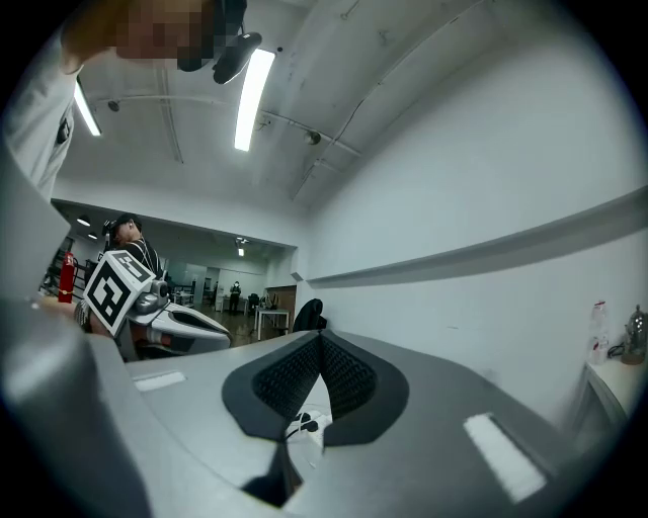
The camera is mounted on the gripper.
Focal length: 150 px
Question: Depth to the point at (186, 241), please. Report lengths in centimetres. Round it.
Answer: ~434 cm

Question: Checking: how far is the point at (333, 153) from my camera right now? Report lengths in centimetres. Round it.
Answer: ~196 cm

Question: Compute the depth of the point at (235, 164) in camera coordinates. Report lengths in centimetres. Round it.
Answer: ~229 cm

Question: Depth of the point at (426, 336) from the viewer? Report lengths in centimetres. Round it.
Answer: ~95 cm

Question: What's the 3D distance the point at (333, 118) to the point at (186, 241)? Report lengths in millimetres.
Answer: ~5944 mm

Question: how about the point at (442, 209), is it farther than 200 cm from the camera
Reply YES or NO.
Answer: NO

